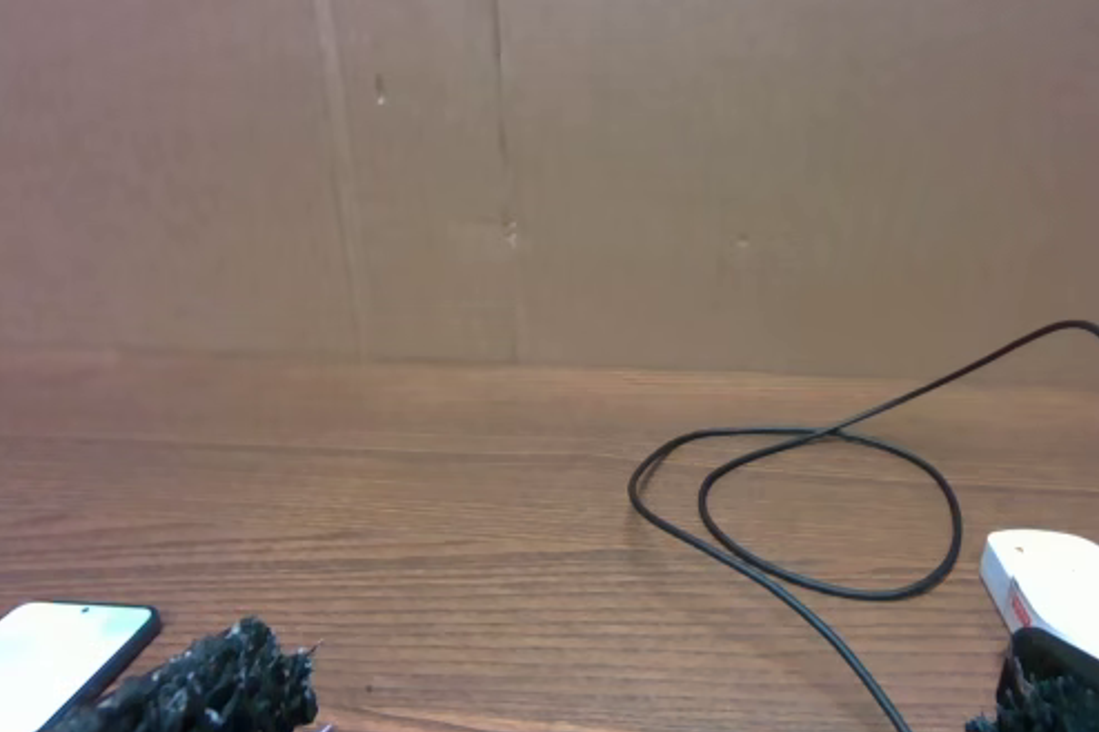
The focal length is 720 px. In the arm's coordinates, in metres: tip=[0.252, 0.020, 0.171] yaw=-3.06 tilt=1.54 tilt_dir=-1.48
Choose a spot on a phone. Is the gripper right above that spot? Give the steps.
Phone: at (58, 648)
Where the gripper would land: below the image
Error right in the image: about -0.273 m
Error up in the image: about 0.170 m
Image right, in the arm's axes = (cos(yaw), sin(yaw)) = (cos(-3.06), sin(-3.06)) = (-0.997, -0.082)
Image up, in the arm's axes = (-sin(yaw), cos(yaw)) = (0.082, -0.997)
Move = error right * image right + error up * image up = -0.273 * (-0.997, -0.082) + 0.170 * (0.082, -0.997) = (0.286, -0.147) m
Goal = tip + move = (0.252, 0.020) + (0.286, -0.147) = (0.538, -0.127) m
Distance to move = sqrt(0.286^2 + (-0.147)^2) = 0.322 m
Lined up (within 0.02 m)? 0.322 >= 0.02, so no
